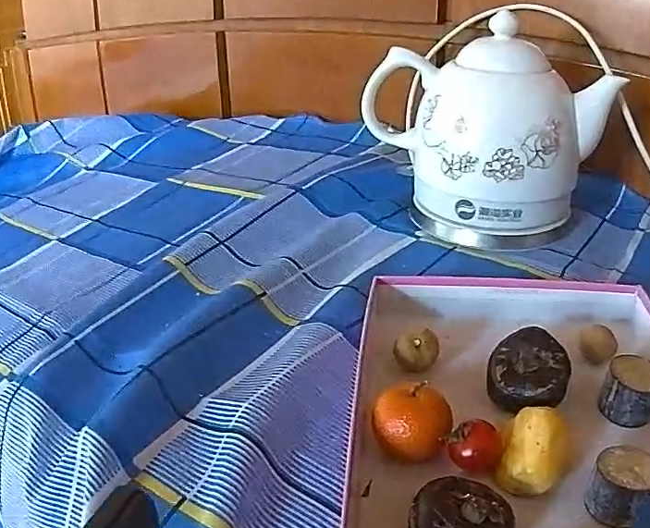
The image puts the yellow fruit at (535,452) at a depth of 23.5 centimetres.
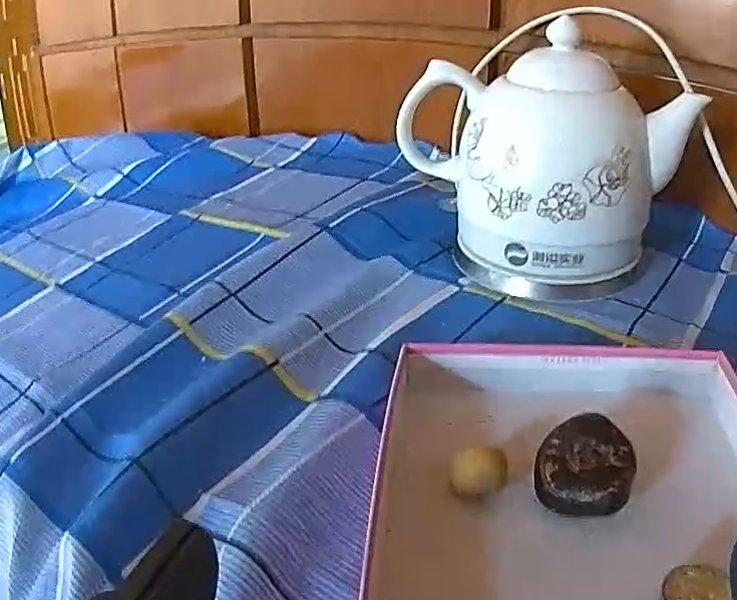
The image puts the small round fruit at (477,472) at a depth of 27.1 centimetres.
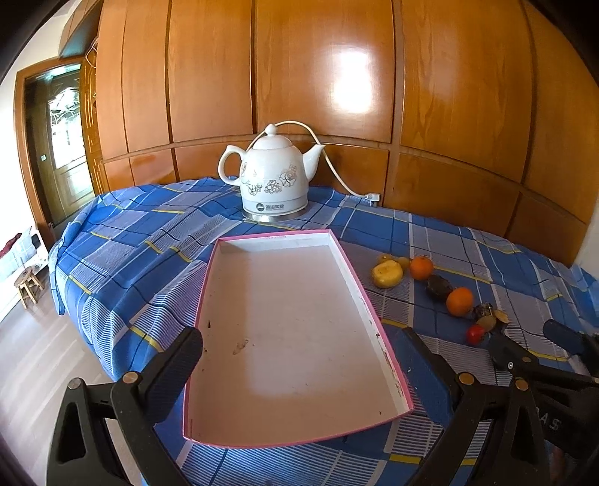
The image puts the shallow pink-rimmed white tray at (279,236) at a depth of 37.1 centimetres.
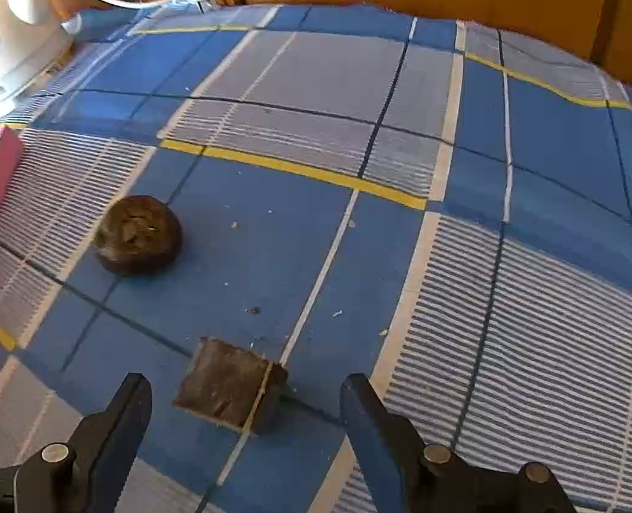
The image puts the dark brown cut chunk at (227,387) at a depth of 11.0 centimetres.
